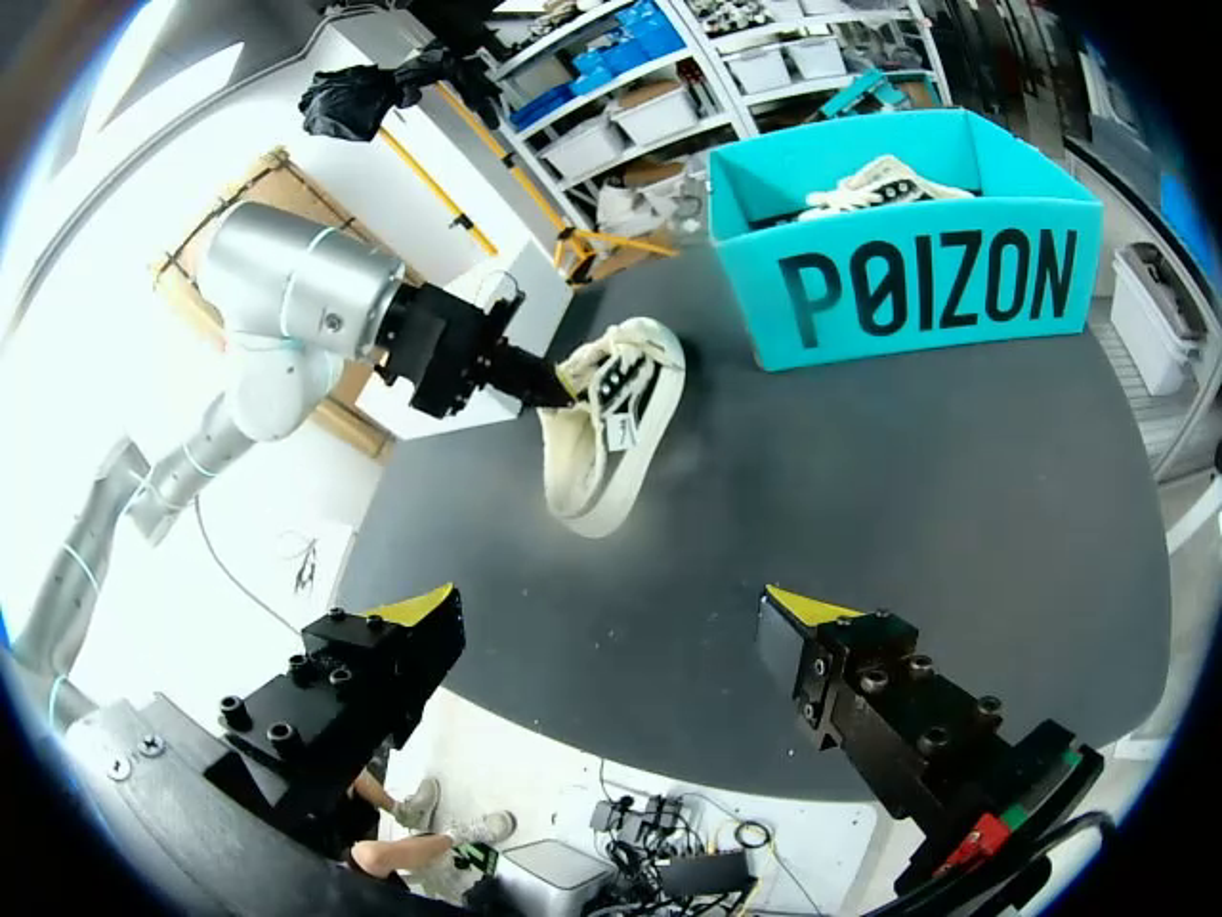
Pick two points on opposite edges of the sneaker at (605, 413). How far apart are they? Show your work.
True size ≈ 22.8 cm
Edge pixels: (559, 519), (647, 319)
Size in pixels = √((647 - 559)² + (519 - 319)²) = 219 px
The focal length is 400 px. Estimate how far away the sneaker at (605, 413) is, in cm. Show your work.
Distance = focal length × true size / size in pixels = 400 × 22.8 / 219 = 41.6 cm
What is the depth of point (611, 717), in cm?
28.2
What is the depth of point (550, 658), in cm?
34.4
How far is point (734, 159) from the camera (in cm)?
41.8
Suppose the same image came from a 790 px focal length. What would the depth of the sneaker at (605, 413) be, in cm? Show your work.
Distance = focal length × true size / size in pixels = 790 × 22.8 / 219 = 82.2 cm
